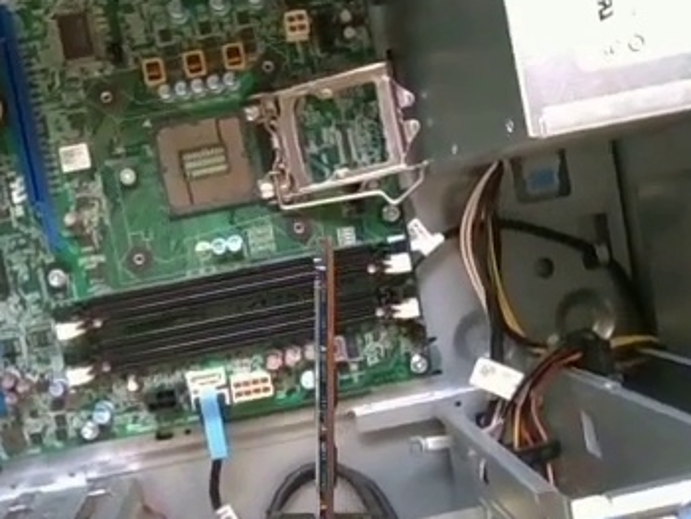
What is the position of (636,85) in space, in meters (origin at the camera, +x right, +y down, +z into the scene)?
(0.082, -0.049, 0.233)

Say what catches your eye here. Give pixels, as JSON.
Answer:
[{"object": "ram", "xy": [322, 409]}]

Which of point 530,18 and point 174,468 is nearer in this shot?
point 530,18

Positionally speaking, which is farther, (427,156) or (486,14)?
(427,156)

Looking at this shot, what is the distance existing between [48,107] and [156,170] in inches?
2.25

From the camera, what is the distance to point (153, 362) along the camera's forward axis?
35.1 centimetres

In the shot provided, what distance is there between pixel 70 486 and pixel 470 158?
0.782 feet

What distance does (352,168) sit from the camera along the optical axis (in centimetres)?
36.6

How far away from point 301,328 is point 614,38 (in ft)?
0.609

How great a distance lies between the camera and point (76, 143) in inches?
13.80

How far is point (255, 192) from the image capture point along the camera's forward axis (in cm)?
35.9

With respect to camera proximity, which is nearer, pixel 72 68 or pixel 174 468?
pixel 72 68

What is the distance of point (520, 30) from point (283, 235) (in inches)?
6.50

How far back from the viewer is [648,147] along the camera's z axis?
0.364 meters

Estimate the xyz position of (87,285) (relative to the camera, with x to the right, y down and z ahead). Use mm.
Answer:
(-120, 12, 352)

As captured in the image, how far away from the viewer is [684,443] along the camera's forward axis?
0.252 meters

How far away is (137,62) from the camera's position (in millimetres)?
353

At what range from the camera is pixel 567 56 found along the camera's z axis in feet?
0.754
